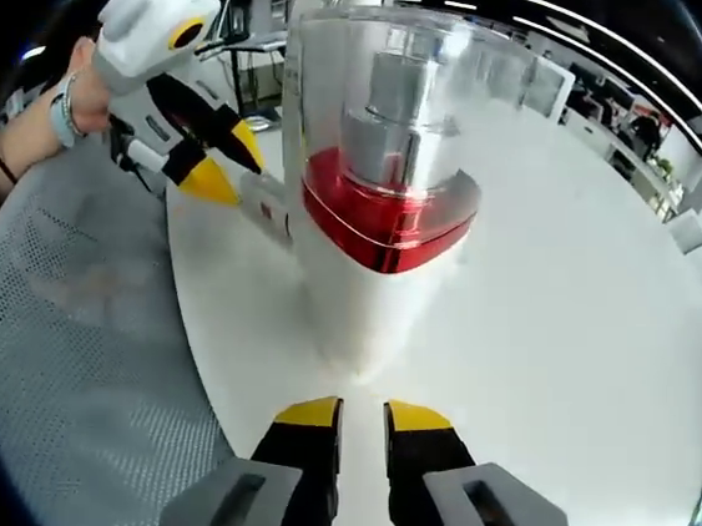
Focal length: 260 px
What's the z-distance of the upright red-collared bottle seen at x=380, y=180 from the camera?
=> Approximately 0.048 m.
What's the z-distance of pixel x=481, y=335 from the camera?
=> Approximately 0.170 m.
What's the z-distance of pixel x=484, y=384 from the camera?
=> Approximately 0.147 m.
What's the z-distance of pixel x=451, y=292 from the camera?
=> Approximately 0.192 m.
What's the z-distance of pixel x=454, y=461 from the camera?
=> Approximately 0.056 m.
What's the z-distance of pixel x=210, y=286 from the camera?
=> Approximately 0.185 m.
